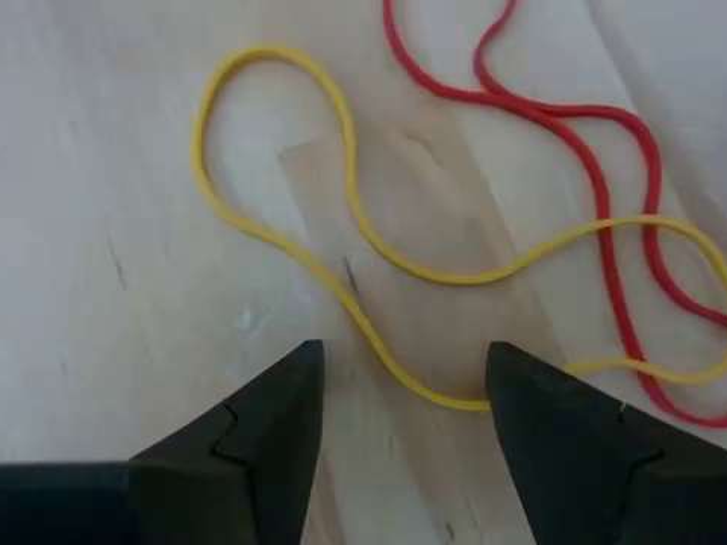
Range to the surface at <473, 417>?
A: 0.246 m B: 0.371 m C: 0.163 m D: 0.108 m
D: 0.108 m
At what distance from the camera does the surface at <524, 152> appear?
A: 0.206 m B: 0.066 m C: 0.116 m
C: 0.116 m
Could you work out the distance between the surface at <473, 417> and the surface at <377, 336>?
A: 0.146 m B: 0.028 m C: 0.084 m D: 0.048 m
B: 0.028 m
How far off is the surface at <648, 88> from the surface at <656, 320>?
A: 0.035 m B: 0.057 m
B: 0.057 m
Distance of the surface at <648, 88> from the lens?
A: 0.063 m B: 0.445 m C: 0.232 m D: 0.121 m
D: 0.121 m
